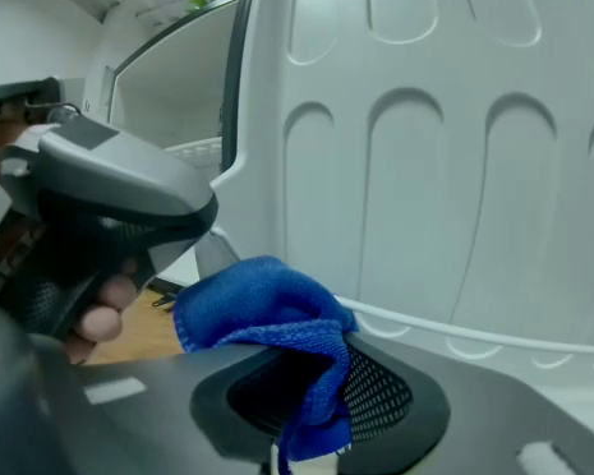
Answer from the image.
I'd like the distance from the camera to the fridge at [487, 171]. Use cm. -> Close to 6.2 centimetres.
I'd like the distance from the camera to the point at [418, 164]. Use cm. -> Close to 8.2 centimetres.
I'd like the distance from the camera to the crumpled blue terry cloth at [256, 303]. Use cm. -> Close to 9.3 centimetres.
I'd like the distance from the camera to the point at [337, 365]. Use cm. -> Close to 8.6 centimetres.
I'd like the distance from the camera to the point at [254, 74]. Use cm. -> Close to 11.1 centimetres.
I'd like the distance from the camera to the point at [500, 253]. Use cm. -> Close to 6.5 centimetres.
